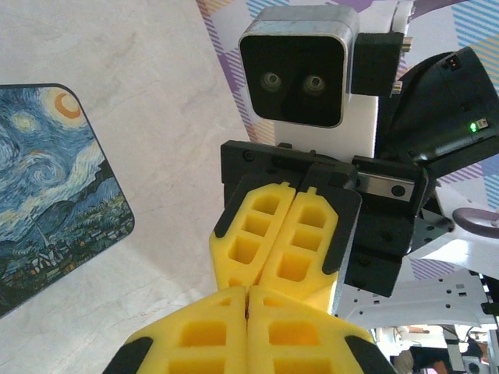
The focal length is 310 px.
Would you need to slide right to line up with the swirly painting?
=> Nope
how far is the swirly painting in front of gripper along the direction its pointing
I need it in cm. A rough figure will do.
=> Around 11 cm
